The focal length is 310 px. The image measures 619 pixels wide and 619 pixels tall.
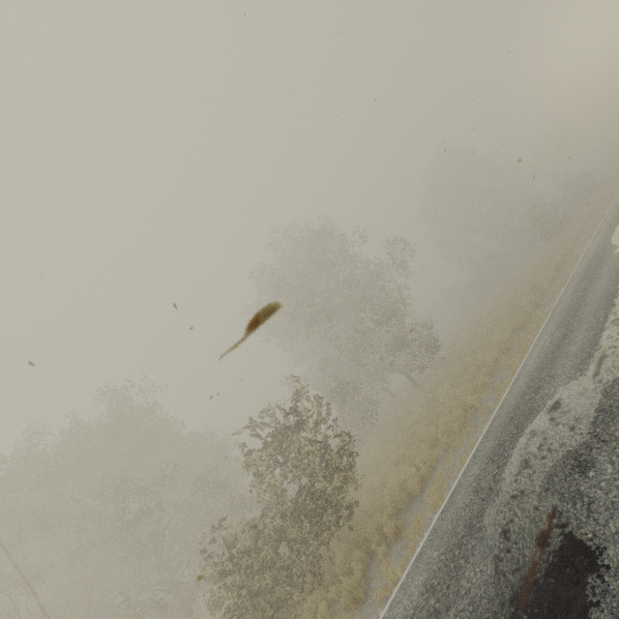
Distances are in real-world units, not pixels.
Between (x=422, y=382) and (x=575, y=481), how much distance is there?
20.9 metres

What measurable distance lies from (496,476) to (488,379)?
7203 mm

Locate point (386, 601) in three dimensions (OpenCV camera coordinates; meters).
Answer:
(1.74, 6.60, 7.00)

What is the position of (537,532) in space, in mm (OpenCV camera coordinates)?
(3501, 3427, 4758)

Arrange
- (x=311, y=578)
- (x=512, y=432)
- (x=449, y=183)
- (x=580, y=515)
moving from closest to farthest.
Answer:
(x=580, y=515)
(x=512, y=432)
(x=311, y=578)
(x=449, y=183)

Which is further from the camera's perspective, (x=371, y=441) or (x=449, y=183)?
(x=449, y=183)

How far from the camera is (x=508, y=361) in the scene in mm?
13367

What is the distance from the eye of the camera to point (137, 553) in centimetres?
1627

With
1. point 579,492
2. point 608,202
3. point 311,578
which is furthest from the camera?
point 608,202

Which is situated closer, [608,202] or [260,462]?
[260,462]

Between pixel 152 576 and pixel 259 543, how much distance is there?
17.3 metres

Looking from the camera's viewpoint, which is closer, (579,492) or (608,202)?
(579,492)

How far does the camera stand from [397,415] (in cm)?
2423

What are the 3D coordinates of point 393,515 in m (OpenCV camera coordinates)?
(2.77, 6.83, 10.24)

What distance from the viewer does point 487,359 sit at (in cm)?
1464

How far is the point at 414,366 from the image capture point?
2295 cm

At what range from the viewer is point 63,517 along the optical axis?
15156mm

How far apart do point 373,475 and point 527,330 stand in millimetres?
10331

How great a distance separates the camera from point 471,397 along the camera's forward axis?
11.8 metres
